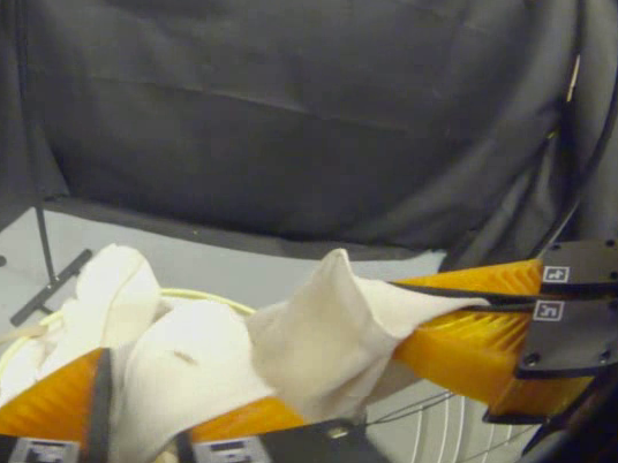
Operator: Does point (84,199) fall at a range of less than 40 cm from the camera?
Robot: no
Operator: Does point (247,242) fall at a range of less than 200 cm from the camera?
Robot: yes
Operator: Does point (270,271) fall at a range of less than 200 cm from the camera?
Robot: yes
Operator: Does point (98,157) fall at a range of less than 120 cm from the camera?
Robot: yes
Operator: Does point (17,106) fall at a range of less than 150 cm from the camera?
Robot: yes
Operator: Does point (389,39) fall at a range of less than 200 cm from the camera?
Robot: yes
